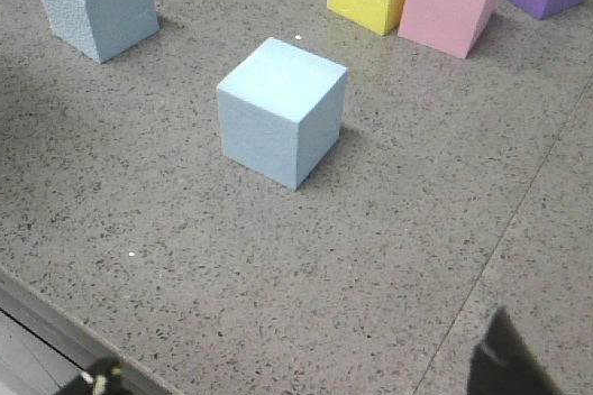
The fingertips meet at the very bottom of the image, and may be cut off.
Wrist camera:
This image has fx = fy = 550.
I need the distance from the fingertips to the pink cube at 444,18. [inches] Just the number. 15.6
